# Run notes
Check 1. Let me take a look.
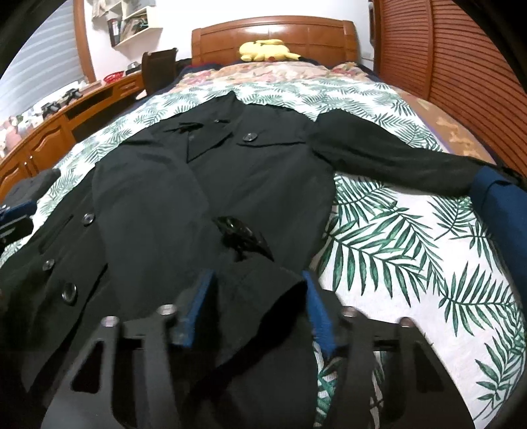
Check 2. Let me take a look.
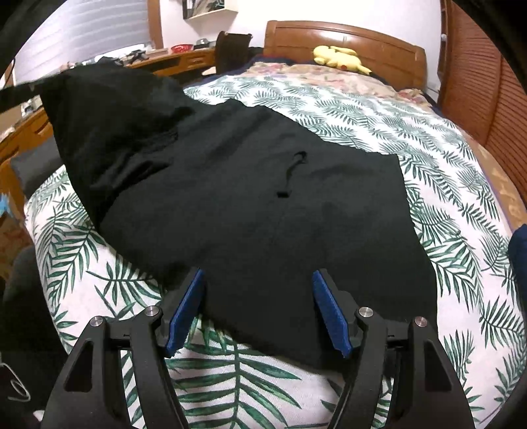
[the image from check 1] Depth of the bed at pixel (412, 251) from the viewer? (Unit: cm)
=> 14.4 cm
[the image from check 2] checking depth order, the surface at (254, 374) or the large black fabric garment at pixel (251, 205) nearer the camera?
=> the surface at (254, 374)
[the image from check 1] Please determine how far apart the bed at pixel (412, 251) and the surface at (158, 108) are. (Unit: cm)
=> 86.4 cm
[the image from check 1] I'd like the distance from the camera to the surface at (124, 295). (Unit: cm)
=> 12.6 cm
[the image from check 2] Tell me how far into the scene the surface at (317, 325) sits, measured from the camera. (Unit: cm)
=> 10.2 cm
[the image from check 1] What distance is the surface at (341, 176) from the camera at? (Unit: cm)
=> 23.7 cm
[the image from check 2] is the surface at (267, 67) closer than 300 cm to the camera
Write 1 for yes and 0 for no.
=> 1
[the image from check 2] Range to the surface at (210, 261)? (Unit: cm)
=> 12.5 cm
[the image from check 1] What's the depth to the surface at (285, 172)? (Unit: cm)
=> 22.7 cm
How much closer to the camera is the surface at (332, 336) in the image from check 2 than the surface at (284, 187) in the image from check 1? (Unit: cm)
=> 13.7 cm
